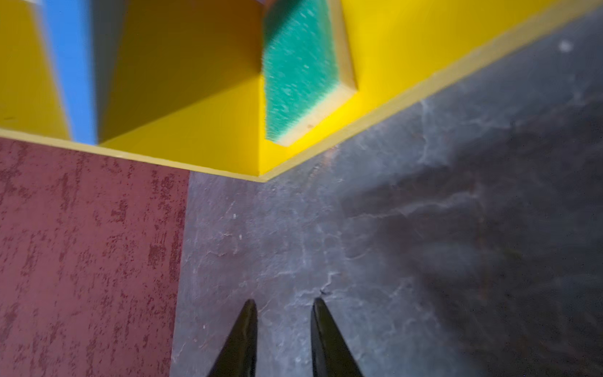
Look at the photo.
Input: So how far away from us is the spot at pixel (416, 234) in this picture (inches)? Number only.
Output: 5
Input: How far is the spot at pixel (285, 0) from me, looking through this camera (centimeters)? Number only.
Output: 18
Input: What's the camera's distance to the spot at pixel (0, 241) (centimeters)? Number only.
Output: 33
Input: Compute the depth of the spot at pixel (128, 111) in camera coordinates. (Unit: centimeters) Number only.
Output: 16
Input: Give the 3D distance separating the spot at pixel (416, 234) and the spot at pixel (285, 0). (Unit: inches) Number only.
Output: 7
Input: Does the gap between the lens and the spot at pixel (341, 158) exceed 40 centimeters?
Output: No.
